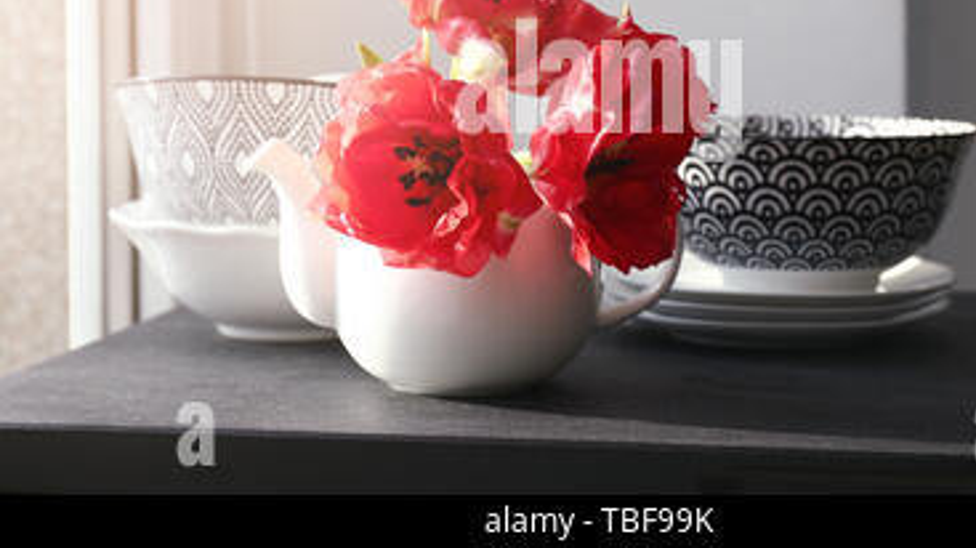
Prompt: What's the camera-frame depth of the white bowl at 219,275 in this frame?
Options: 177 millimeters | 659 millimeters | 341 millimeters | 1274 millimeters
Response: 1274 millimeters

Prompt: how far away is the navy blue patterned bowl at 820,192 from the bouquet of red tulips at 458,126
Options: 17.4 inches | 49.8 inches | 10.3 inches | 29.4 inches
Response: 10.3 inches

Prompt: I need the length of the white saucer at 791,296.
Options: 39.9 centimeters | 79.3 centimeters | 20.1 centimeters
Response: 20.1 centimeters

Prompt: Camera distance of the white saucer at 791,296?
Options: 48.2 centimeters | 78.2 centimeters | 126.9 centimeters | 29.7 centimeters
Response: 126.9 centimeters

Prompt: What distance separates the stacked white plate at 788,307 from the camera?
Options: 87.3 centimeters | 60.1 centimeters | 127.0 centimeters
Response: 127.0 centimeters

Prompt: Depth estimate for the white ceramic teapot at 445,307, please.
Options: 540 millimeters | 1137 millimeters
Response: 1137 millimeters

